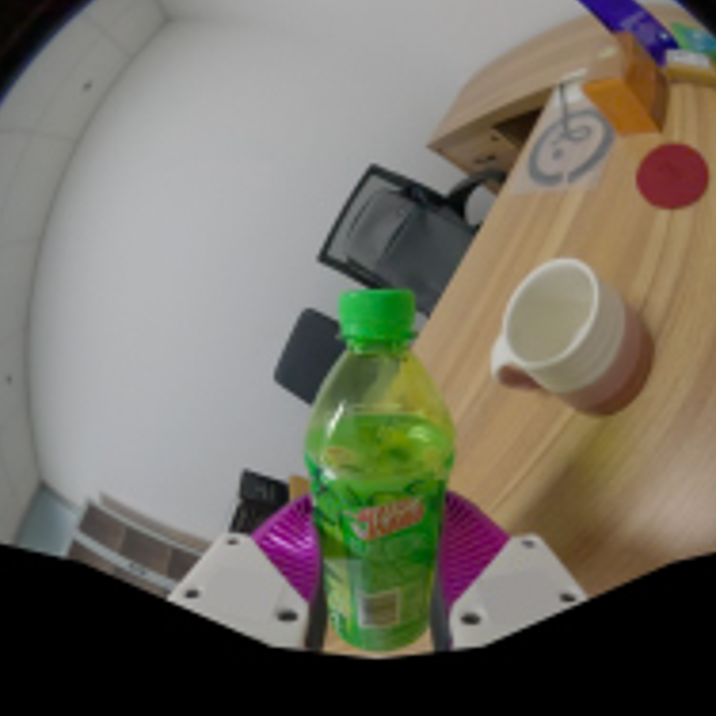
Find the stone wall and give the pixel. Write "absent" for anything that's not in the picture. absent
Point to the bottle. Write "absent" for anything that's not in the picture. x=375, y=466
depth check: the point at x=203, y=260 vs the point at x=637, y=371, which is farther The point at x=203, y=260
Is the cup less than 40 centimetres from the camera? Write "absent" for anything that's not in the picture. Yes
